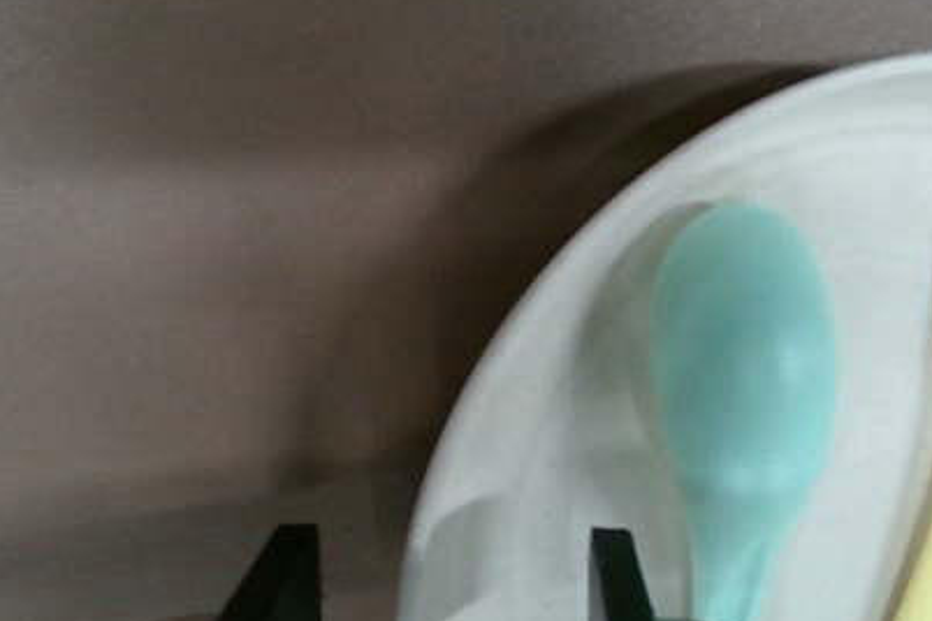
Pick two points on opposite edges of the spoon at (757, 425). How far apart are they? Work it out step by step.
Actual size ~ 3.2 cm
Edge pixels: (664, 425), (831, 425)
Size in pixels = 831 - 664 = 167 px
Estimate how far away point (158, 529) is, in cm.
16.1
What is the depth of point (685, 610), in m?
0.18
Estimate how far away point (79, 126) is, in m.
0.14
